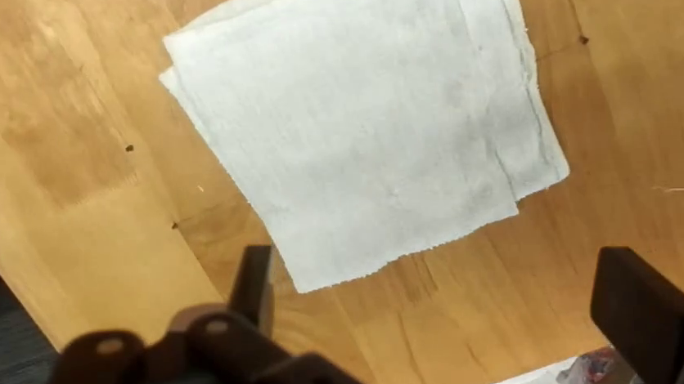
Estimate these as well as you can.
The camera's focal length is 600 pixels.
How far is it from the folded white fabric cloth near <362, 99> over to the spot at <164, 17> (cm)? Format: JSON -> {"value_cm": 13.9}
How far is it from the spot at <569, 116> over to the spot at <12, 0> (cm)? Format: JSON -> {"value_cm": 37.2}
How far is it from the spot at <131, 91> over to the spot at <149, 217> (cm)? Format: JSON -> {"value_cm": 9.4}
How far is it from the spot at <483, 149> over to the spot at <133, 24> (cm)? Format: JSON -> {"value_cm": 24.5}
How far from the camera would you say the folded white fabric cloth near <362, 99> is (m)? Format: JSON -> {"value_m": 0.400}
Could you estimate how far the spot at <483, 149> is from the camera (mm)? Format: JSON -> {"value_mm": 405}
